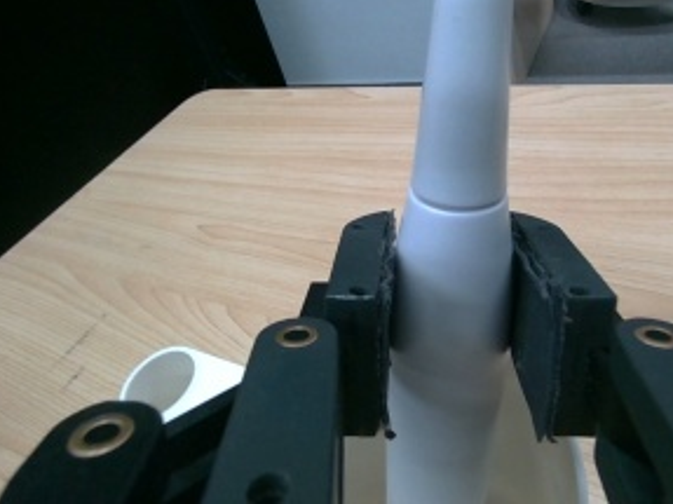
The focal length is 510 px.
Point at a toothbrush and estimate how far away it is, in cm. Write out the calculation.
Position in the image: (456, 242)
Edges: (402, 220), (507, 225)
Apparent span = sqrt((507 - 402)^2 + (225 - 220)^2) = 105 px
True span ≈ 1.8 cm
Depth = focal length * true span / apparent span = 510 * 1.8 / 105 = 8.7 cm
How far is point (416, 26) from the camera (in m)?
1.365
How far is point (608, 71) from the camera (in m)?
1.456
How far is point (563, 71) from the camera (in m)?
1.513
